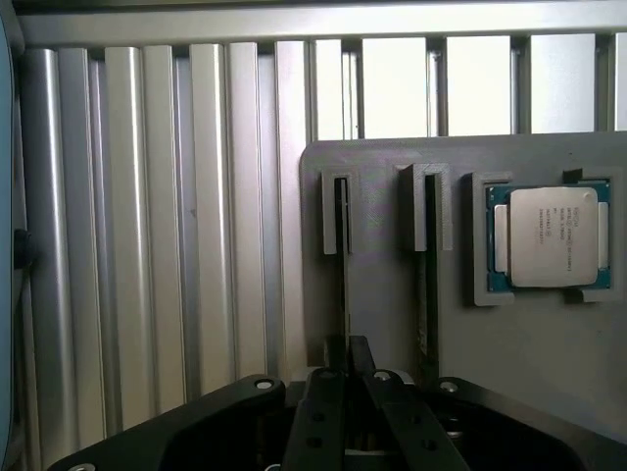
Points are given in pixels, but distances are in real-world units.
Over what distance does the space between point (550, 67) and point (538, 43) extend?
12 millimetres

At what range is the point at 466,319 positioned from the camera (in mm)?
176

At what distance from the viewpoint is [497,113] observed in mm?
181

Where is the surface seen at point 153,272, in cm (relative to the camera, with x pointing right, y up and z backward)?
(-7.7, -1.6, -18.6)

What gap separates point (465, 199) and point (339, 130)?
0.07 metres

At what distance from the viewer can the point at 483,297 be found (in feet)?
0.54

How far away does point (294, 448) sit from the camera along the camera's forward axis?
0.243 ft

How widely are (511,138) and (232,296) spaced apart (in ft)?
0.49

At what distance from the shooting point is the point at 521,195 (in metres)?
0.16

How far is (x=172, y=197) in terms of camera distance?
185mm

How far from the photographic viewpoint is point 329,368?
4.64 inches

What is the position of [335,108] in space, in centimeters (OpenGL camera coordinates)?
(1.1, 6.2, -18.2)

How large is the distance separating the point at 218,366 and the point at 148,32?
0.535 feet

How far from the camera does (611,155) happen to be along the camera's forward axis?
0.570ft

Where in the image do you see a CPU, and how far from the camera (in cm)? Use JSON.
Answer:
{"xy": [553, 235], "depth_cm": 16.1}

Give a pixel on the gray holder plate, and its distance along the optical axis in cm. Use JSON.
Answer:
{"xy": [382, 294], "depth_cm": 17.6}

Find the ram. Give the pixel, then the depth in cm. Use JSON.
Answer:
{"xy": [344, 245], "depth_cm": 15.4}
